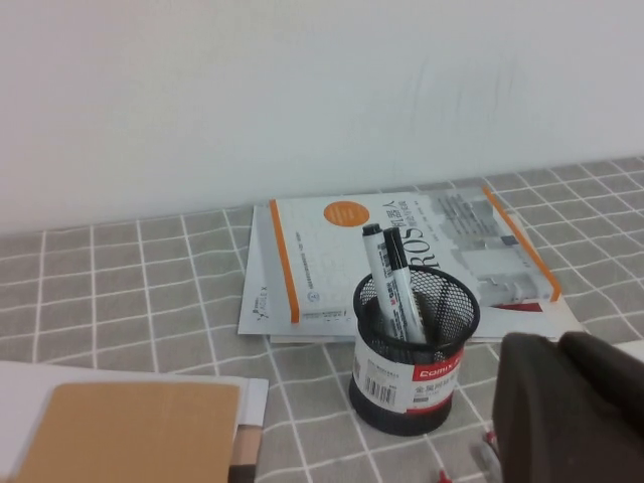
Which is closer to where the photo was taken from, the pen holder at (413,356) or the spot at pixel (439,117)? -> the pen holder at (413,356)
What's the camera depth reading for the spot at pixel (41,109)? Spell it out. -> sixty-one centimetres
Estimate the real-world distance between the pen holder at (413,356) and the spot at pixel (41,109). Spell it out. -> forty-four centimetres
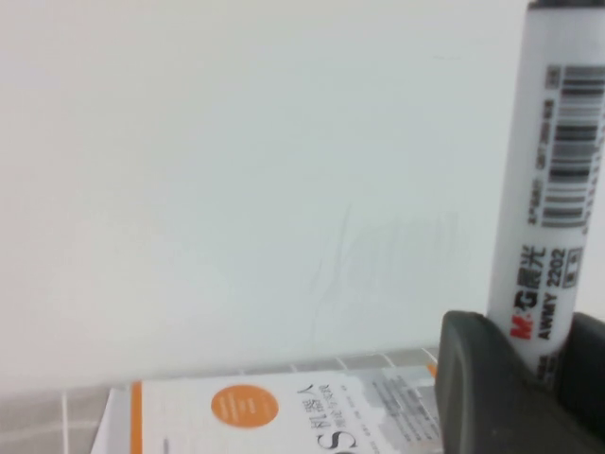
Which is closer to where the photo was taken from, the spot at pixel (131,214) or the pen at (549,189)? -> the pen at (549,189)
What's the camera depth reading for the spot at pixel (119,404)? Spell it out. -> forty-six centimetres
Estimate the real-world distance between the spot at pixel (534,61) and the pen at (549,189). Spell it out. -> two centimetres
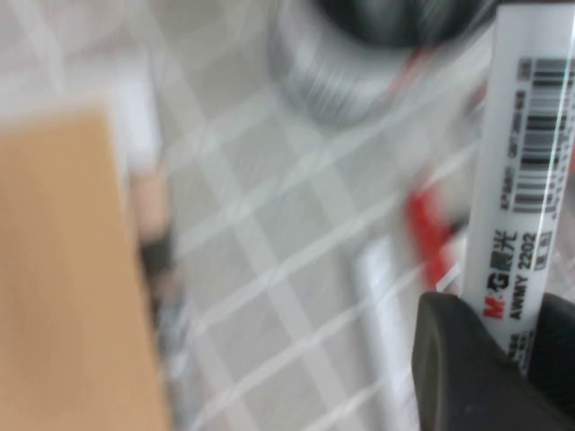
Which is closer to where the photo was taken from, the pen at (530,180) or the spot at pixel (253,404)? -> the pen at (530,180)
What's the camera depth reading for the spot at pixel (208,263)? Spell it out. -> thirty centimetres
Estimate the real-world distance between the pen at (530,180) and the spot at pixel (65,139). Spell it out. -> twenty-five centimetres
